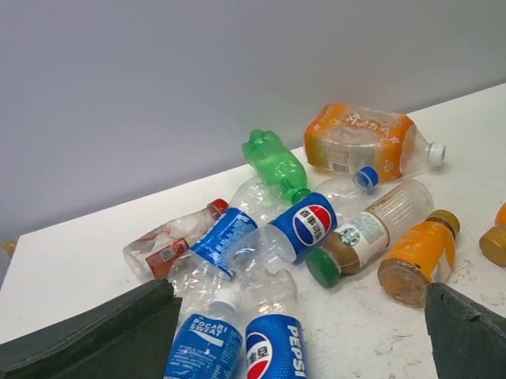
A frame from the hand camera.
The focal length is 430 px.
The approach depth from the fingertips to the bottles seen at column 277, row 358 is about 8 centimetres.
The TCP must translate sideways to align with the bottles seen at column 277, row 358, by 3 centimetres left.
